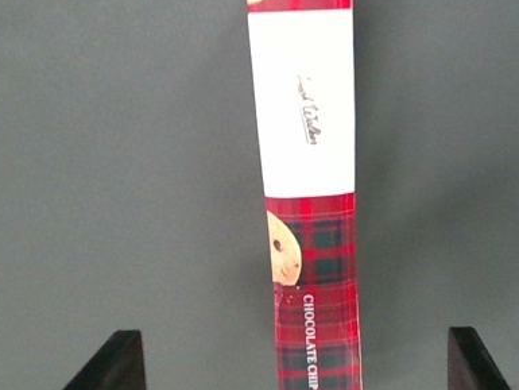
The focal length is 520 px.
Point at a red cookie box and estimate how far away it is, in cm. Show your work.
Location: (306, 196)
Opposite edges: (267, 212), (355, 206)
Size in pixels = sqrt((355 - 267)**2 + (212 - 206)**2) = 88 px
Physical size ~ 3.8 cm
Distance from the camera = focal length * physical size / size in pixels = 520 * 3.8 / 88 = 22.5 cm
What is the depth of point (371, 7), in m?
0.28
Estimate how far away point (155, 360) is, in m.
0.34
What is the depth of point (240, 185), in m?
0.31
